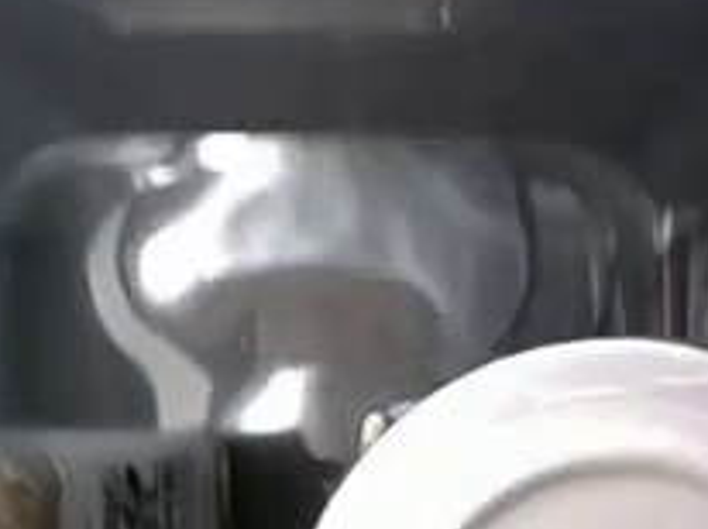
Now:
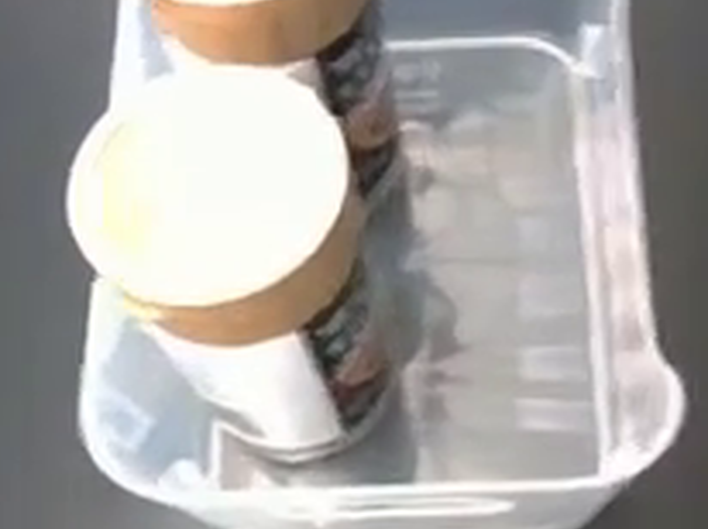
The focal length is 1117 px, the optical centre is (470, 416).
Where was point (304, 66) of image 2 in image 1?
out of view
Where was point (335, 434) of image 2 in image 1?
out of view
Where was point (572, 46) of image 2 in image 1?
out of view
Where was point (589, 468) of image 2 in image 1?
out of view
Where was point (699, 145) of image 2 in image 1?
out of view
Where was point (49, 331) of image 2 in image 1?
out of view
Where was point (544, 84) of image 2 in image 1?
out of view
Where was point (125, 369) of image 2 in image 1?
out of view
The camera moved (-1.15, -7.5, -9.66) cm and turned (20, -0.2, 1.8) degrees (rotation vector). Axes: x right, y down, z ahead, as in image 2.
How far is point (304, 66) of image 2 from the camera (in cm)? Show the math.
In image 1: out of view, so can't triangulate
Depth ≈ 27.8 cm
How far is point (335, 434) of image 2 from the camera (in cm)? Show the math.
In image 1: out of view, so can't triangulate
Depth ≈ 31.5 cm
